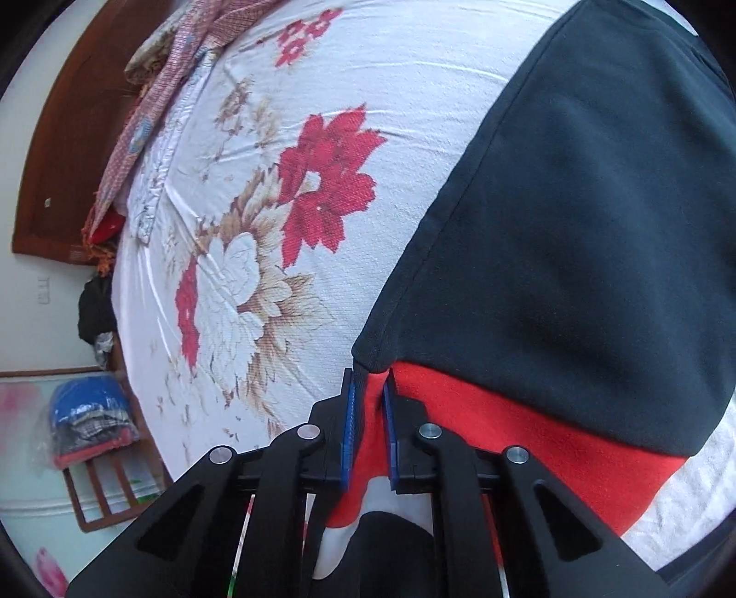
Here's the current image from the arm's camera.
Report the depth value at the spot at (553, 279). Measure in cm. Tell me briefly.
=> Its depth is about 10.3 centimetres.
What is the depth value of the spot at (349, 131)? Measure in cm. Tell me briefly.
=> I'd say 17.0 centimetres.
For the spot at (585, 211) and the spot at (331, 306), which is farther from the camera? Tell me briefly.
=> I think the spot at (331, 306).
